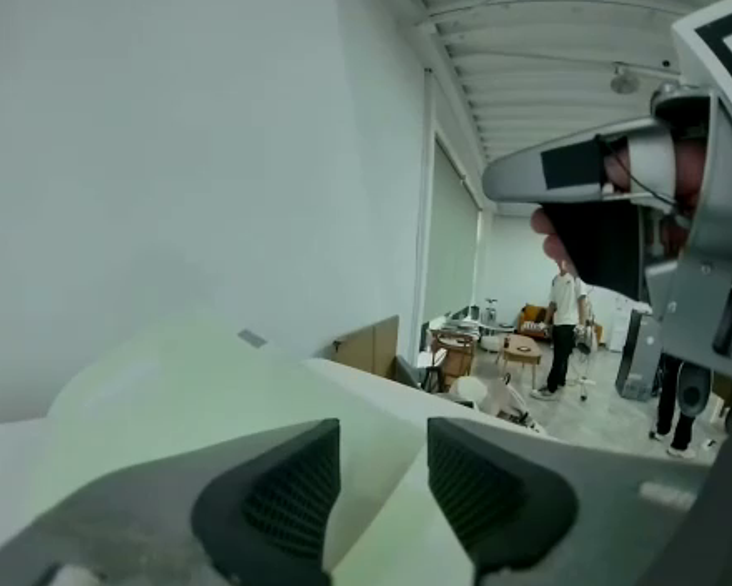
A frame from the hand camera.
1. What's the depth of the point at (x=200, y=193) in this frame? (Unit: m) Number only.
0.47
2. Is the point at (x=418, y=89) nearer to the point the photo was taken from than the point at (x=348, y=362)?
No
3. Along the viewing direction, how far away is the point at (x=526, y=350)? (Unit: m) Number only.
2.50
